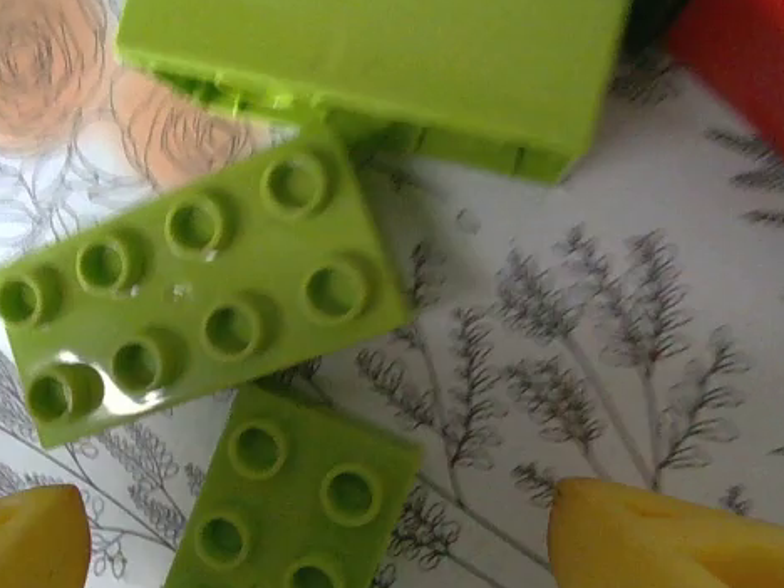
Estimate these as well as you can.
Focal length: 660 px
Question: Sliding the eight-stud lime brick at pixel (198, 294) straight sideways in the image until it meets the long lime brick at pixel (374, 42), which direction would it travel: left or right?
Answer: right

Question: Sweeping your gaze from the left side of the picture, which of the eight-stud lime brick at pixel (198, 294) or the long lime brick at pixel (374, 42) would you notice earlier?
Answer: the eight-stud lime brick

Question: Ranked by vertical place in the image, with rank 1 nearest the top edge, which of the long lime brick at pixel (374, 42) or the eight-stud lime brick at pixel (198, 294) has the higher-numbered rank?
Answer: the eight-stud lime brick

